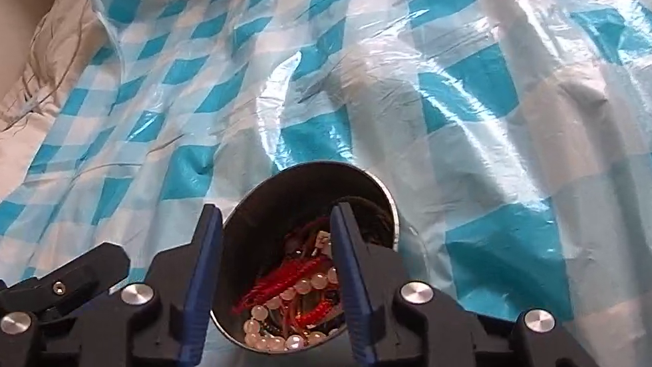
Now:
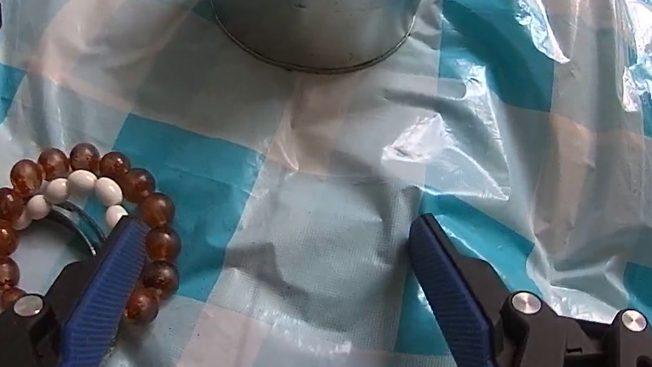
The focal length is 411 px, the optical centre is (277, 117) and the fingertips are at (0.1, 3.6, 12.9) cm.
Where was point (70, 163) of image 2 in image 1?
out of view
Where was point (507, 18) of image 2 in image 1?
[506, 239]
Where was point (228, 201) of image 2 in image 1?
out of view
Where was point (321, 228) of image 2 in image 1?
out of view
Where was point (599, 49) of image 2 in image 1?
[618, 192]
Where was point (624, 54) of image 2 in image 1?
[649, 171]
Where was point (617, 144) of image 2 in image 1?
out of view
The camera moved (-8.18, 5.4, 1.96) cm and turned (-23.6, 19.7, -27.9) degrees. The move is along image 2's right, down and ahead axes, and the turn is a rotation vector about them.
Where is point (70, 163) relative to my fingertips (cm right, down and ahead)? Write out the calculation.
Match in image 1: out of view, so can't triangulate
Depth ≈ 12.4 cm
Right of the camera ≈ -6.9 cm
Down from the camera ≈ 1.5 cm
Offset = (right, down, depth) - fingertips = (-6.9, 1.5, 12.4) - (0.1, 3.6, 12.9) = (-7.0, -2.1, -0.5) cm
Is that point where the fingertips would close? no
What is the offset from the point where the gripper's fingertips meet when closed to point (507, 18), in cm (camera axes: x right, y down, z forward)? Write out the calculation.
Match in image 1: (506, 239)
Lens distortion: too large to triangulate
Depth ≈ 15.9 cm
Right of the camera ≈ 10.3 cm
Down from the camera ≈ -4.4 cm
Offset = (right, down, depth) - fingertips = (10.3, -4.4, 15.9) - (0.1, 3.6, 12.9) = (10.2, -8.0, 3.0) cm
Is that point where the fingertips would close? no
